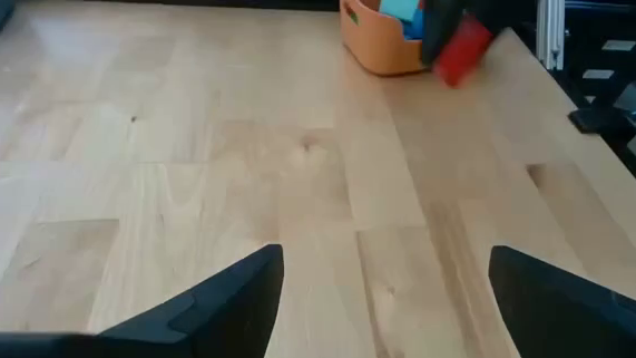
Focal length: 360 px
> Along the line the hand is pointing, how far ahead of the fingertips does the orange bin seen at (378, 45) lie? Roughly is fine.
roughly 24 cm
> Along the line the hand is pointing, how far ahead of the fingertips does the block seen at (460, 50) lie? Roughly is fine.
roughly 13 cm
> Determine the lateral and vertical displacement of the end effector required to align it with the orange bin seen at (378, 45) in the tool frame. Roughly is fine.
1 cm right, 8 cm up
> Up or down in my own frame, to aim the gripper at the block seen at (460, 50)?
up
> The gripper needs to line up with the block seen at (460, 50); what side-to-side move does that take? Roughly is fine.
5 cm right
